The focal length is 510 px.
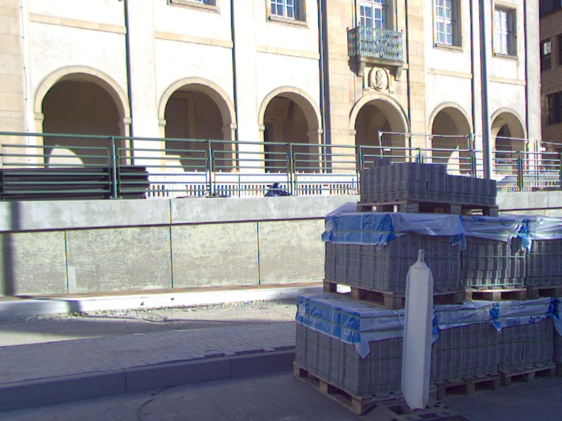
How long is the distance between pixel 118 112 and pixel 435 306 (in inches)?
516

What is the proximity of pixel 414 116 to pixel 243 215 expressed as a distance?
11124 millimetres

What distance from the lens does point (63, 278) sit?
32.1ft

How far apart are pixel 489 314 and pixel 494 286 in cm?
27

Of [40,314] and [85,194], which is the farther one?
[85,194]

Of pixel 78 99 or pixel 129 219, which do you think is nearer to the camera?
pixel 129 219

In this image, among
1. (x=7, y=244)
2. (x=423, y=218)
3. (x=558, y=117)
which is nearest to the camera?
(x=423, y=218)

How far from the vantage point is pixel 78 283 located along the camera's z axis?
988 cm

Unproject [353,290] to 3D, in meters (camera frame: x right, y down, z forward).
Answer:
(0.69, 0.72, 4.74)

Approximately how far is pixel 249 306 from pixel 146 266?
2320 millimetres

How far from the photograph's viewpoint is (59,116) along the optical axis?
1697cm

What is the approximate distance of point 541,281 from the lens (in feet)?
16.9

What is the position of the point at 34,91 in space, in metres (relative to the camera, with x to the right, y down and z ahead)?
(-6.58, -3.04, 14.06)

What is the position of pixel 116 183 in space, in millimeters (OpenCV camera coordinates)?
(-3247, -508, 10312)

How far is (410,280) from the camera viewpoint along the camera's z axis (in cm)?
390

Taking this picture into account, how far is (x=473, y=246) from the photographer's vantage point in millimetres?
4823

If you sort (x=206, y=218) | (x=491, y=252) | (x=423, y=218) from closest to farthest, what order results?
1. (x=423, y=218)
2. (x=491, y=252)
3. (x=206, y=218)

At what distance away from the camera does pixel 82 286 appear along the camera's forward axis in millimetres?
9878

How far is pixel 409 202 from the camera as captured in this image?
15.2ft

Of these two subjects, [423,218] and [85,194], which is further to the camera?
[85,194]

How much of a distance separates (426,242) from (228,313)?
5408 mm

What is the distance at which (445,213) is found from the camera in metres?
4.56

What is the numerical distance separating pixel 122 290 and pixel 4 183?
2758 mm
